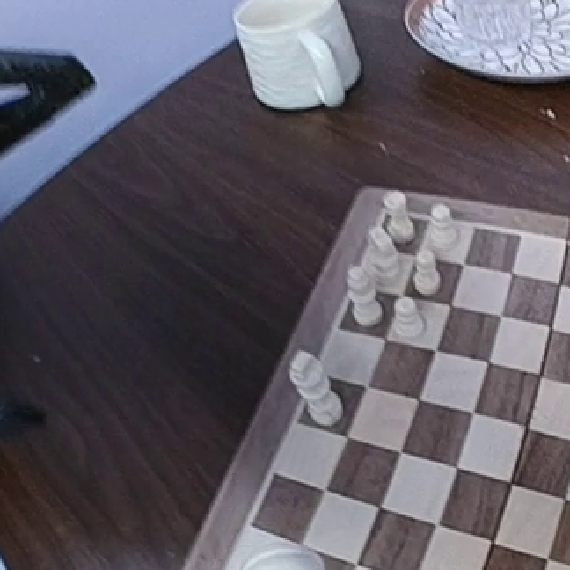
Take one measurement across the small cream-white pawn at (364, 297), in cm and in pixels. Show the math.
Physical size ≈ 3.4 cm
Opposite edges: (359, 267), (369, 325)
Size in the image = √((369 - 359)² + (325 - 267)²) = 59 px
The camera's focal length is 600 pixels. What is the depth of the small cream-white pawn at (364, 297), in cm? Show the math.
Distance from the camera = focal length × physical size / size in the image = 600 × 3.4 / 59 = 34.6 cm
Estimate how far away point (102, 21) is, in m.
0.543
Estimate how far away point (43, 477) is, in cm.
38.2
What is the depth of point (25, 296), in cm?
47.6
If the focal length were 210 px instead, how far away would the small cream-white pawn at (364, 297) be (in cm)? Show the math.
Distance from the camera = focal length × physical size / size in the image = 210 × 3.4 / 59 = 12.1 cm
